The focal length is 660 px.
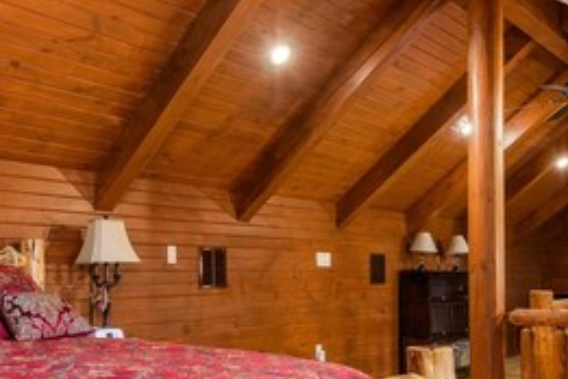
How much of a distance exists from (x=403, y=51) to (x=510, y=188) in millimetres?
3592

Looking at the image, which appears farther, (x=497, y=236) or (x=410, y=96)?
(x=410, y=96)

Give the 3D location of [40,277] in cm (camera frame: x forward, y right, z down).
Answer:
(356, -139, 50)

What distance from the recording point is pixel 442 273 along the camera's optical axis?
23.6ft

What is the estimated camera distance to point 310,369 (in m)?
2.04

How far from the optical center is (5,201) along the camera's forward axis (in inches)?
144

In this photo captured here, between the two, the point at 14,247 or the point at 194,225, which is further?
the point at 194,225

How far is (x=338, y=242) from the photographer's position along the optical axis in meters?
6.49

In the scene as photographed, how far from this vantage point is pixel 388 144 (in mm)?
6277

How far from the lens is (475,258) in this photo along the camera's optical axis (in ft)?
12.6

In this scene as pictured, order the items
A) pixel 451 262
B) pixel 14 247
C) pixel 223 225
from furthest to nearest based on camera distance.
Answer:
pixel 451 262 → pixel 223 225 → pixel 14 247

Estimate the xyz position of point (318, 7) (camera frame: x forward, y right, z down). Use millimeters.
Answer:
(4439, 177, -1118)

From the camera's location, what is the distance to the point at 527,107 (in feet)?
22.7

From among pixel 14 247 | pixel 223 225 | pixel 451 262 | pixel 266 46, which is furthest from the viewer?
pixel 451 262

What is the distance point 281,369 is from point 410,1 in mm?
3399

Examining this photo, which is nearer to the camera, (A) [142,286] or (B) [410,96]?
(A) [142,286]

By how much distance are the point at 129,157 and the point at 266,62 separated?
112cm

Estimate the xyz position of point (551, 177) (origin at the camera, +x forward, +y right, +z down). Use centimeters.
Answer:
(880, 309, -8)

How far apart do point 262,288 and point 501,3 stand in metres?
2.63

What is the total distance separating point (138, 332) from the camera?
4322mm

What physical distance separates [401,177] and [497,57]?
108 inches

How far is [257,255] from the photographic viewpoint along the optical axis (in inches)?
217

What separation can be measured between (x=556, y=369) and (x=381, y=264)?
3.37 m
